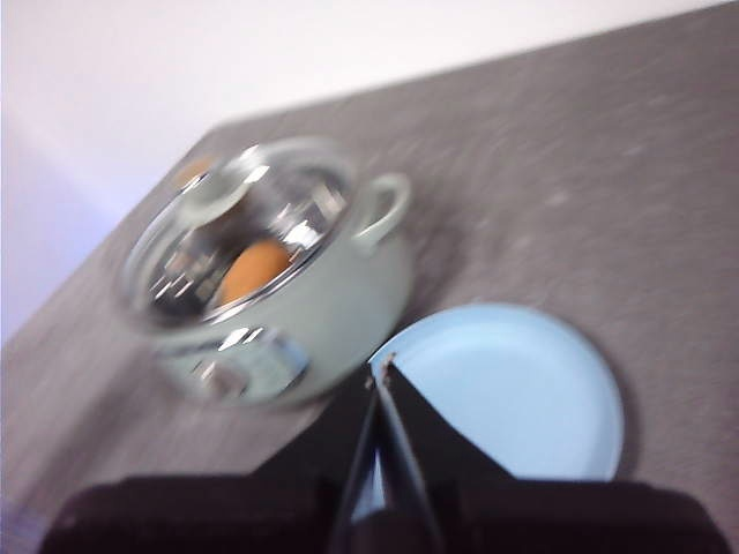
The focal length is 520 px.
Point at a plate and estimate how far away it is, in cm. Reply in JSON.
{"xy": [509, 398], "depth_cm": 37.9}
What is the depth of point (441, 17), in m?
0.76
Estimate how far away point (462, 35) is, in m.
0.77
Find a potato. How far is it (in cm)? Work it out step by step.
Location: (255, 271)
Endpoints: (219, 293), (283, 246)
Apparent size = √((283 - 219)² + (293 - 246)²) = 79 px
Actual size ≈ 7.0 cm
Distance from the camera = focal length × actual size / apparent size = 520 × 7.0 / 79 = 46.1 cm
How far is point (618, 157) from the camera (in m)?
0.51
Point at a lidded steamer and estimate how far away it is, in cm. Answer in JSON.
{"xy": [289, 312], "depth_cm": 37.7}
